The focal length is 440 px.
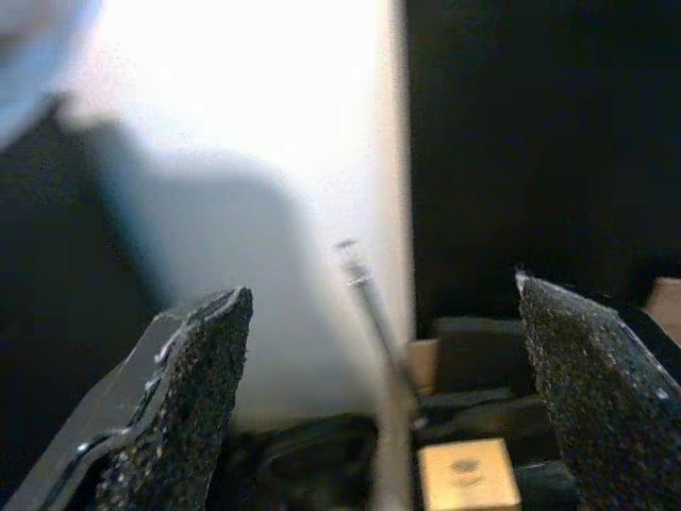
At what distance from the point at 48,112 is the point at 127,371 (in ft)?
1.663

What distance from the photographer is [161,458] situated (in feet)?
0.212

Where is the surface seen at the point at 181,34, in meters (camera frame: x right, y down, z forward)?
(-0.174, -0.234, 0.461)

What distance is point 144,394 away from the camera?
6.4 centimetres

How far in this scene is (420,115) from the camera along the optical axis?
381mm

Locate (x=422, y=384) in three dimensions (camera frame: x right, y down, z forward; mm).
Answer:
(105, 175, 577)

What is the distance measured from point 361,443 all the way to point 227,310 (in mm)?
759

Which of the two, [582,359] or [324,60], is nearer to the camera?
[582,359]

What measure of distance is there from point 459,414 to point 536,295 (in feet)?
1.564

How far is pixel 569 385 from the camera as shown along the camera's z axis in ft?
0.279

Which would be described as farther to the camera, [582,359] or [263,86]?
[263,86]

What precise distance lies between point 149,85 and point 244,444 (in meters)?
0.678

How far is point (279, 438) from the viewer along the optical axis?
746 mm

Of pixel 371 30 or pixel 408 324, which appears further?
pixel 408 324

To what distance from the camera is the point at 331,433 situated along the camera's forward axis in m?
0.764

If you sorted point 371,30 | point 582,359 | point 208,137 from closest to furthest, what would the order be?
point 582,359 < point 371,30 < point 208,137

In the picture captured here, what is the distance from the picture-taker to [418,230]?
458mm

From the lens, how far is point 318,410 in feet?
2.901

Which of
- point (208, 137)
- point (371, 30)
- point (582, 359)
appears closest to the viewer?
point (582, 359)

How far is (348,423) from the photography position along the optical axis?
0.757 m

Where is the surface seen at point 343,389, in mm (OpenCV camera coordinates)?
(-2, 266, 847)

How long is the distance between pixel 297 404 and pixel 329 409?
0.219 ft

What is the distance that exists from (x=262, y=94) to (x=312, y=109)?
0.060 metres
